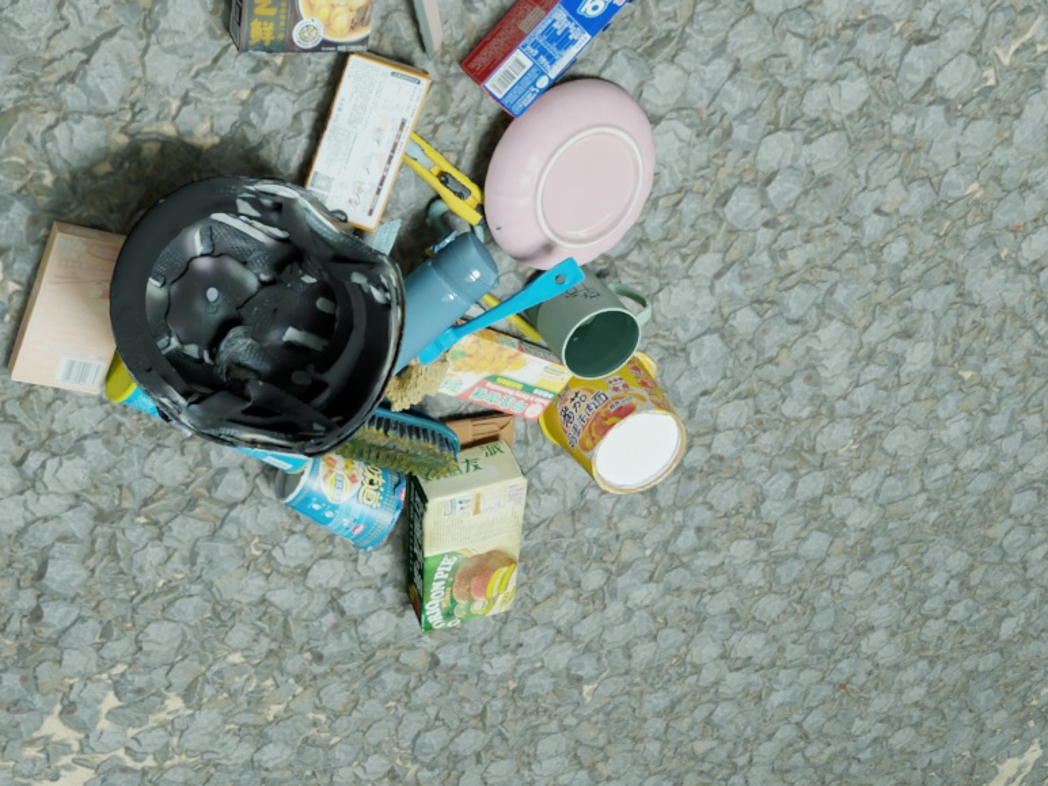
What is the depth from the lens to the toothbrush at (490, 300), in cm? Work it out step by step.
Edge pixels: (459, 233), (541, 342)
Physical span parallel to the image plane ~ 13.5 cm
Span in the image = sqrt((541 - 459)**2 + (342 - 233)**2) = 136 px
Focal length ~ 1250 px
Depth = focal length * physical span / span in the image = 1250 * 13.5 / 136 = 124.1 cm
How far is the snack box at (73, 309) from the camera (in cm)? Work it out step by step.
Edge pixels: (87, 227), (55, 387)
Physical span parallel to the image plane ~ 14.8 cm
Span in the image = sqrt((87 - 55)**2 + (387 - 227)**2) = 163 px
Depth = focal length * physical span / span in the image = 1250 * 14.8 / 163 = 113.5 cm
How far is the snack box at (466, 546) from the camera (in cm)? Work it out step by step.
Edge pixels: (466, 447), (466, 621)
Physical span parallel to the image plane ~ 19.0 cm
Span in the image = 621 - 447 = 174 px
Depth = focal length * physical span / span in the image = 1250 * 19.0 / 174 = 136.5 cm
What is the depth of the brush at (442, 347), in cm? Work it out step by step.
Edge pixels: (387, 403), (574, 260)
Physical span parallel to the image plane ~ 22.7 cm
Span in the image = sqrt((574 - 387)**2 + (403 - 260)**2) = 235 px
Depth = focal length * physical span / span in the image = 1250 * 22.7 / 235 = 120.7 cm
